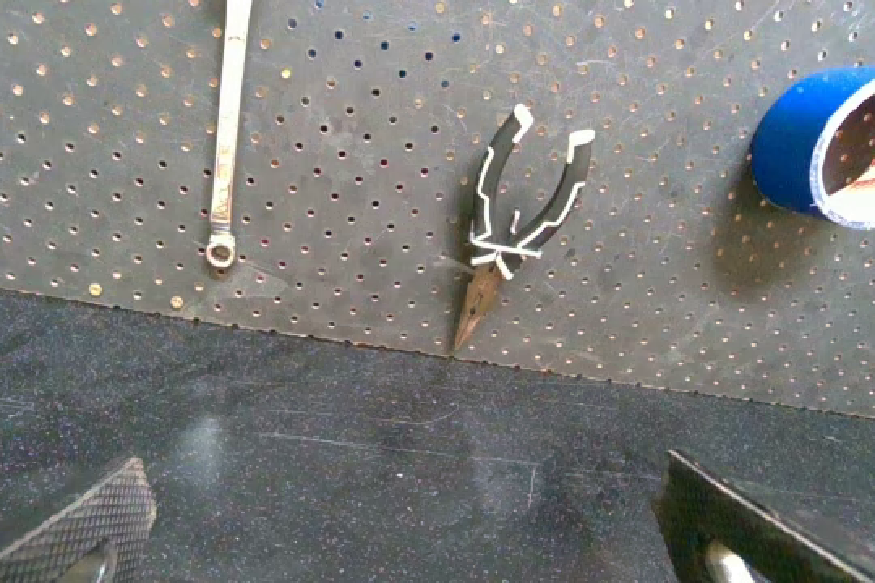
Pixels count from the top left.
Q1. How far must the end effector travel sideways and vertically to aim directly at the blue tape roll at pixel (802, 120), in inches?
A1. 8.8 inches to the right and 1.1 inches up

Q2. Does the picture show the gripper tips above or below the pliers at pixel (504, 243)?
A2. below

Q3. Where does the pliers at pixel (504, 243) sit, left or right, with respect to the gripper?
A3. right

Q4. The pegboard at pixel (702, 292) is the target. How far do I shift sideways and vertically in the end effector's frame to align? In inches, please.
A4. 8.2 inches to the right and 3.7 inches down

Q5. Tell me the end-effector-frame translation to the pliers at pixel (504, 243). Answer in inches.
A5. 2.3 inches to the right, 2.1 inches down and 10.3 inches forward

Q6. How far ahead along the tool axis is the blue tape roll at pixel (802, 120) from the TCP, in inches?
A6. ~10.3 inches

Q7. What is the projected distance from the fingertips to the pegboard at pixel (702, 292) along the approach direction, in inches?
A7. ~11.1 inches

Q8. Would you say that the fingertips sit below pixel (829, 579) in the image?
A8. no

